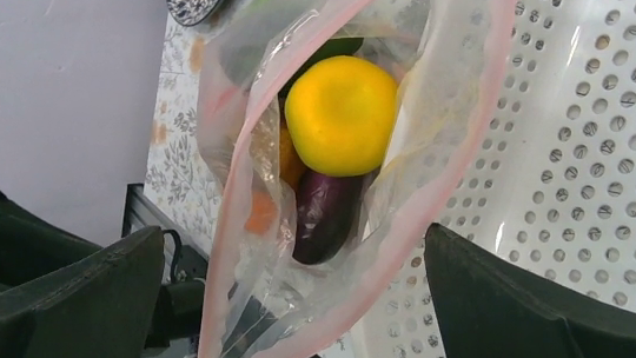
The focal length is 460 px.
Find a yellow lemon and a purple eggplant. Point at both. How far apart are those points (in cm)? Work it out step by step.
Yellow lemon: pixel (340, 101), depth ≈ 27.2 cm
Purple eggplant: pixel (328, 201), depth ≈ 31.9 cm
Difference across the image ≈ 6.1 cm
Depth difference = 31.9 − 27.2 = 4.7 cm
Straight-line distance = √(difference across the image² + depth difference²) = √(6.1² + 4.7²) = 7.7 cm
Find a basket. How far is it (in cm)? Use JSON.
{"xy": [565, 193], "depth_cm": 24.1}
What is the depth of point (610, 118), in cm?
22.3
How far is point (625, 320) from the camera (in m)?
0.08
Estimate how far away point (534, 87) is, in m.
0.24
